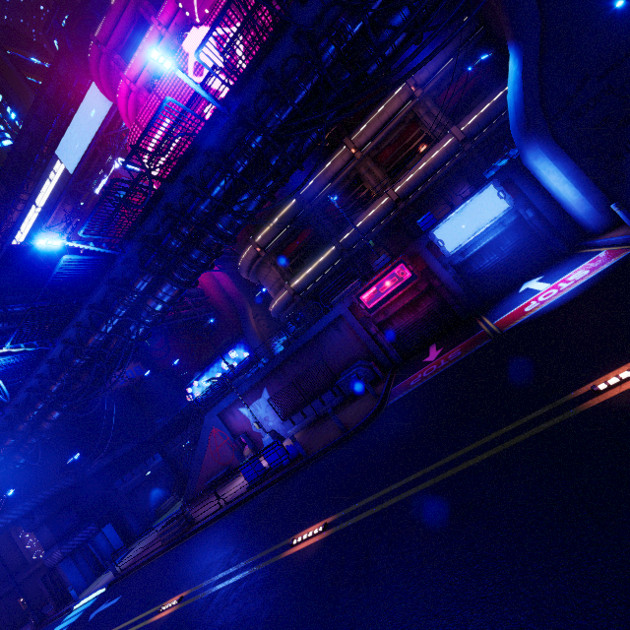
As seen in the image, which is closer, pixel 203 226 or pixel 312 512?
pixel 312 512

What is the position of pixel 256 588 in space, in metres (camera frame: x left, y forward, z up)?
(1.37, 7.39, -6.41)

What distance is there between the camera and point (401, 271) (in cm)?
1667

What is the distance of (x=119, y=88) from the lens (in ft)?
90.4

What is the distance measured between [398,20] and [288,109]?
487cm

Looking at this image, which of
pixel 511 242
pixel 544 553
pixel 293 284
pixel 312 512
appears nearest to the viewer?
pixel 544 553

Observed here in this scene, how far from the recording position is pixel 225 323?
123ft

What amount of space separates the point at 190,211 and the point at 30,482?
26.4 meters

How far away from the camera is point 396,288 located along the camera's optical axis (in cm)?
1700

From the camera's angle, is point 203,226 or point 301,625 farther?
point 203,226

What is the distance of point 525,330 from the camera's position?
32.3ft

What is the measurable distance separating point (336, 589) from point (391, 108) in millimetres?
24181

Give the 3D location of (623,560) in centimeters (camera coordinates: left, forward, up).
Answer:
(-305, 311, -243)

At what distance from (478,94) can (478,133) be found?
2751mm

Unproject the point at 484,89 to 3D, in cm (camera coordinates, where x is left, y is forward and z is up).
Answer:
(-1066, 1978, 1419)

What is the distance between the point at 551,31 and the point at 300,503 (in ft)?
64.2

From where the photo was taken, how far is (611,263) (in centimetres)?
979

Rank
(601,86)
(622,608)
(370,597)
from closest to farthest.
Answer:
1. (622,608)
2. (370,597)
3. (601,86)

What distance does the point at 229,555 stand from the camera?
10289mm

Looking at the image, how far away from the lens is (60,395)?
65.2ft

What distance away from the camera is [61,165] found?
40.1 meters

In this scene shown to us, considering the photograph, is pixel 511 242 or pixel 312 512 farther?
pixel 511 242

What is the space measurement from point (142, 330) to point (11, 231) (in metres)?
47.2
